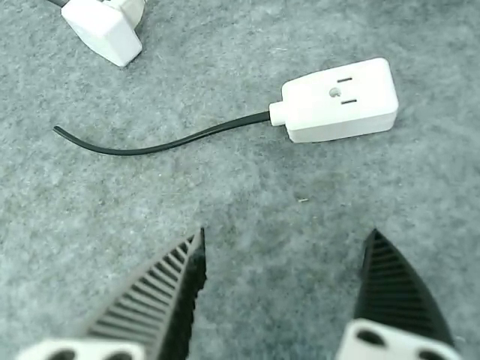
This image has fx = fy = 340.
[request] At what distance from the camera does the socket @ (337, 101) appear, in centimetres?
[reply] 15.4 cm
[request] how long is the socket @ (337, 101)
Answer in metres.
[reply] 0.057 m
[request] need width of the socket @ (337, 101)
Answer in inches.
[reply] 1.3 in
